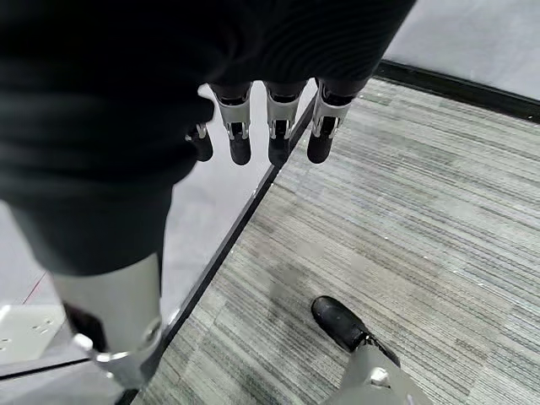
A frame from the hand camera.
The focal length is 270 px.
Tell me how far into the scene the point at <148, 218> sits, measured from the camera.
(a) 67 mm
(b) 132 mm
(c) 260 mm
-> a
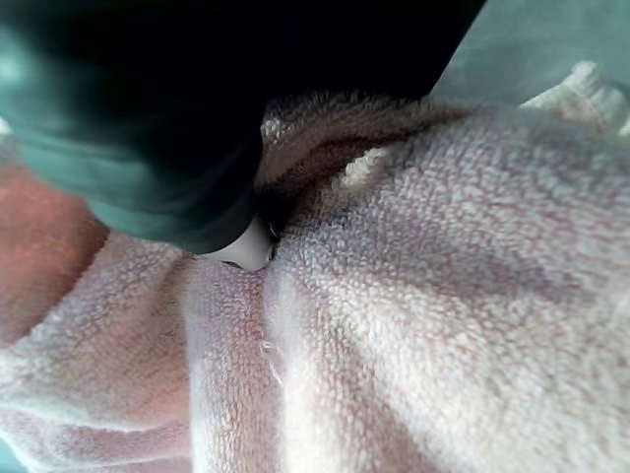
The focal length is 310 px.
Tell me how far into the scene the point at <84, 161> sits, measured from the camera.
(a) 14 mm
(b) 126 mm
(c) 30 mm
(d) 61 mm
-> d
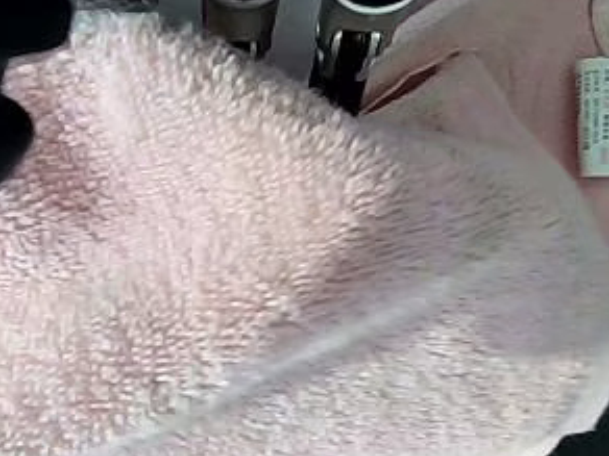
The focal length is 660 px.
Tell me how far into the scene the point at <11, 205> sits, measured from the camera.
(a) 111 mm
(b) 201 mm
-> a
